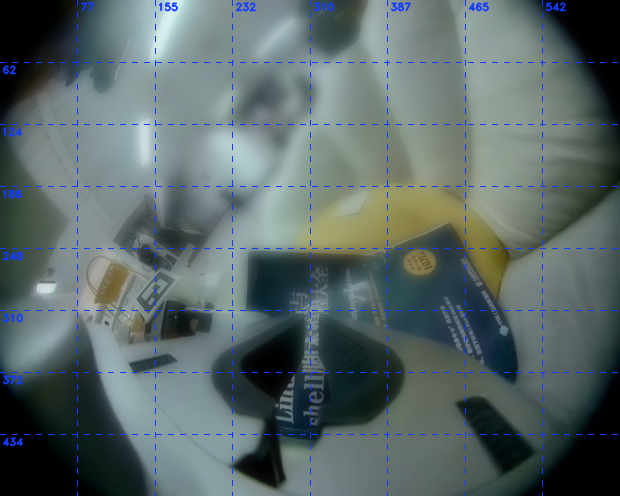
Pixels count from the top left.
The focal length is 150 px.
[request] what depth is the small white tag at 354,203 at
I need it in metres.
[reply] 0.276 m.
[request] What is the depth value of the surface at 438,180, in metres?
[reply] 0.179 m.
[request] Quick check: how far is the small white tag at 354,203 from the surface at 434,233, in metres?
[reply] 0.166 m.
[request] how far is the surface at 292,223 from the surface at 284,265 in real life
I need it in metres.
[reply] 0.246 m.
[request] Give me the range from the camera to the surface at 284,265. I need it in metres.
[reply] 0.154 m.
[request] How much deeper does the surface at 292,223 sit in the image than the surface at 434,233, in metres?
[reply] 0.251 m.
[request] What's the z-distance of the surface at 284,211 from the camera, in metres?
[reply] 0.390 m.
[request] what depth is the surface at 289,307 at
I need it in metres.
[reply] 0.144 m.
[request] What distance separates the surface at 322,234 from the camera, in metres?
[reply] 0.278 m.
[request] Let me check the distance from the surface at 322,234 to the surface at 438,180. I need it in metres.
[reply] 0.224 m.
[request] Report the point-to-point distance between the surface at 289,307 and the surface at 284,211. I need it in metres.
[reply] 0.295 m.
